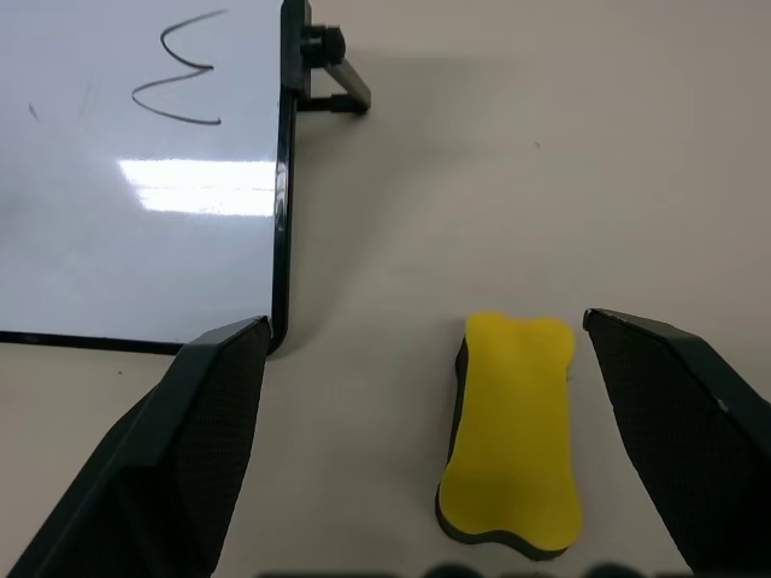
### If you covered the half of the photo that does show the yellow eraser, which half would stay visible, right or left?
left

### If a hook dragged the yellow eraser horizontally until it reached the nearer side edge of the picture, would it move left or right?
right

